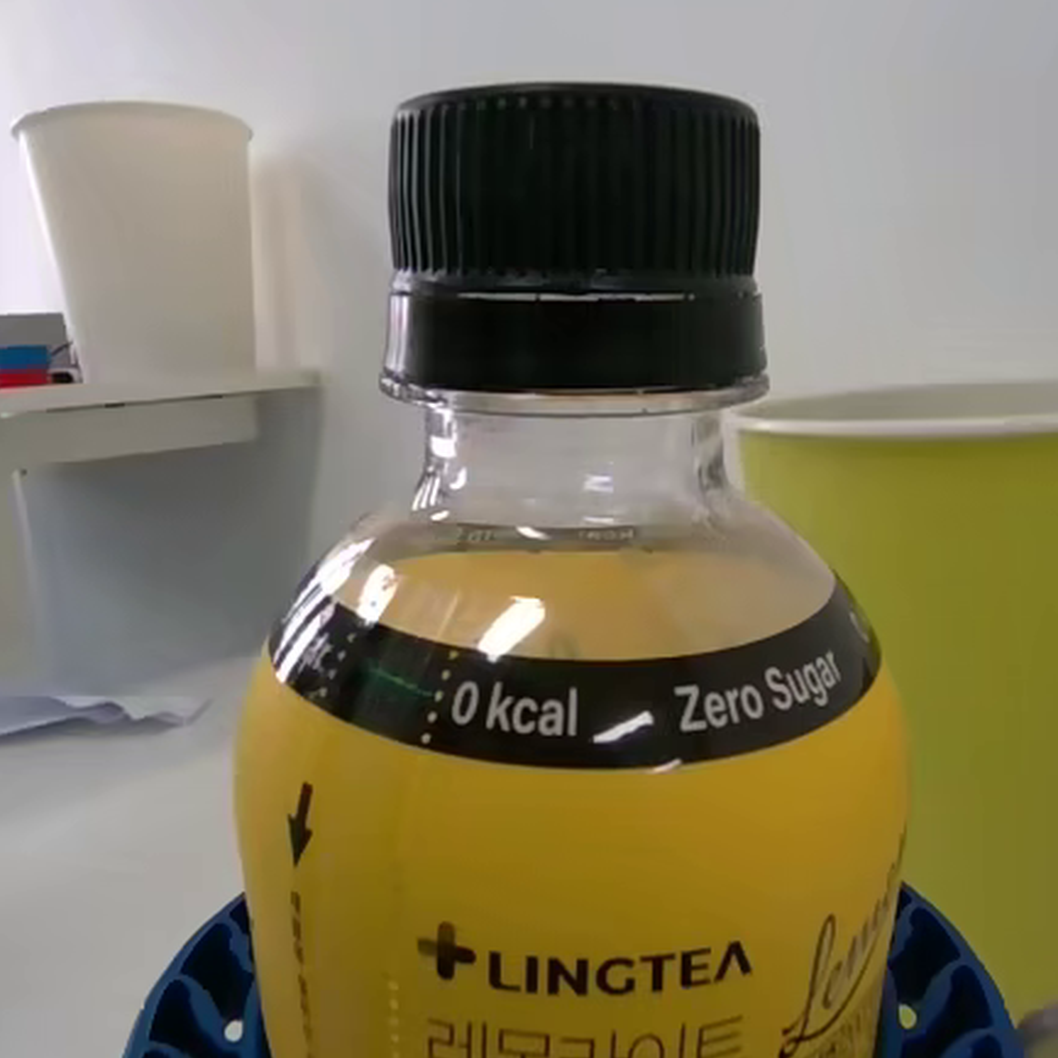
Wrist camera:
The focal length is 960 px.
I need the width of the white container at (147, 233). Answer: 17.2 centimeters
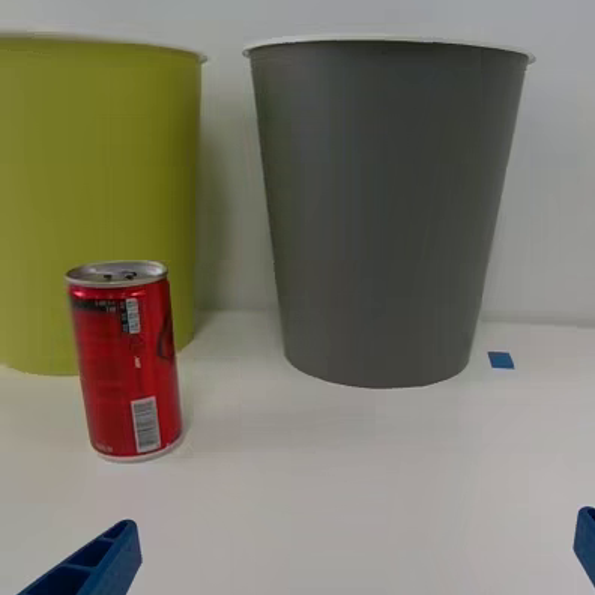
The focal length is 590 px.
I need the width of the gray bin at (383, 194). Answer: 16.2 centimeters
